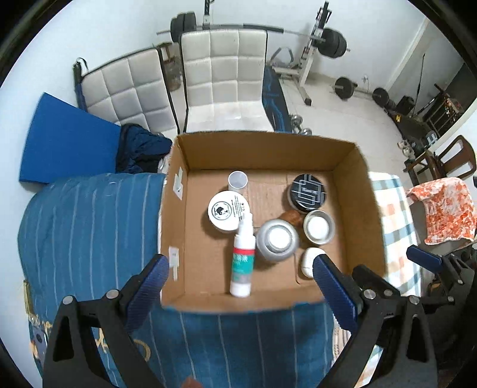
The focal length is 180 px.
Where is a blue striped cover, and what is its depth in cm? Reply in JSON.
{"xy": [88, 233], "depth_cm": 28.3}
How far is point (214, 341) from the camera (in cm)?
25.2
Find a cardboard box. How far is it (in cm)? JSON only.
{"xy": [272, 159], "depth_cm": 34.1}
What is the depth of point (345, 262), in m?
0.316
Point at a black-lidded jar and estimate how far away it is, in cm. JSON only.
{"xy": [307, 194], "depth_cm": 32.6}
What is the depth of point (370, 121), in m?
1.594
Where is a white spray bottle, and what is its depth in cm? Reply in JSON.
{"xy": [244, 243], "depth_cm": 26.7}
